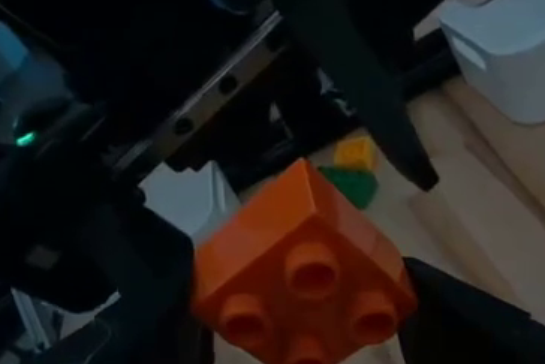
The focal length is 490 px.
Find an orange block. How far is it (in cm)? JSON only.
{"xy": [222, 273], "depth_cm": 8.7}
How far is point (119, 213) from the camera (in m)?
0.142
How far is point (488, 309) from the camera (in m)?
0.079
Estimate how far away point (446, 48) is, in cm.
52.3
